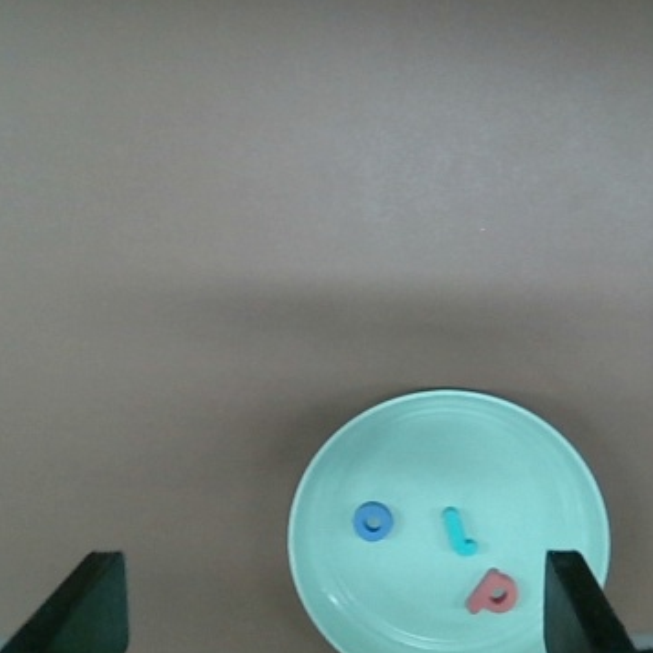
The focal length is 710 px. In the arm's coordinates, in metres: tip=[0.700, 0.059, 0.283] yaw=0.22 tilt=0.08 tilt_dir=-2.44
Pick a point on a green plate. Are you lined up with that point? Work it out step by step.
Green plate: at (414, 438)
Where the gripper would land: (401, 338)
Offset right in the image ≈ 0.008 m
Offset up in the image ≈ -0.063 m
Image right, in the arm's axes = (cos(yaw), sin(yaw)) = (cos(0.22), sin(0.22)) = (0.976, 0.218)
Image up, in the arm's axes = (-sin(yaw), cos(yaw)) = (-0.218, 0.976)
Move = offset right × image right + offset up × image up = 0.008 × (0.976, 0.218) + (-0.063) × (-0.218, 0.976) = (0.022, -0.060) m
Target = tip + move = (0.700, 0.059) + (0.022, -0.060) = (0.722, -0.001) m
Distance to move = √(0.022² + (-0.060)²) = 0.064 m
Lined up (within 0.02 m)? 0.064 ≥ 0.02, so no
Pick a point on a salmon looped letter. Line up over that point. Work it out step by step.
Salmon looped letter: at (491, 593)
Where the gripper would land: (401, 338)
Offset right in the image ≈ 0.057 m
Offset up in the image ≈ -0.166 m
Image right, in the arm's axes = (cos(yaw), sin(yaw)) = (cos(0.22), sin(0.22)) = (0.976, 0.218)
Image up, in the arm's axes = (-sin(yaw), cos(yaw)) = (-0.218, 0.976)
Move = offset right × image right + offset up × image up = 0.057 × (0.976, 0.218) + (-0.166) × (-0.218, 0.976) = (0.092, -0.150) m
Target = tip + move = (0.700, 0.059) + (0.092, -0.150) = (0.792, -0.091) m
Distance to move = √(0.092² + (-0.150)²) = 0.176 m
Already lined up (within 0.02 m)? 0.176 ≥ 0.02, so no
